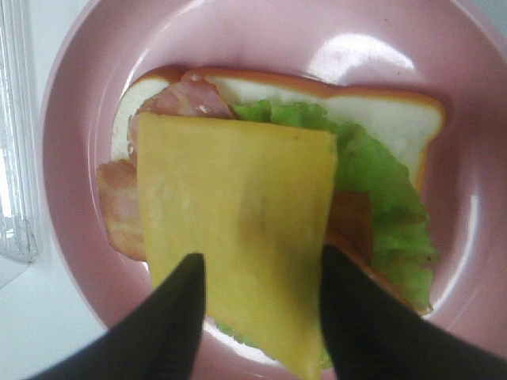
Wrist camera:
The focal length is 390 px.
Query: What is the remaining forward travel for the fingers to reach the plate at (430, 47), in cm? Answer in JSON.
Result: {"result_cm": 3.8}
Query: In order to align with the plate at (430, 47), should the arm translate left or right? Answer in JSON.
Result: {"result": "right"}
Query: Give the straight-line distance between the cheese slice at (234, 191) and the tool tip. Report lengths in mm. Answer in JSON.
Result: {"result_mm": 31}
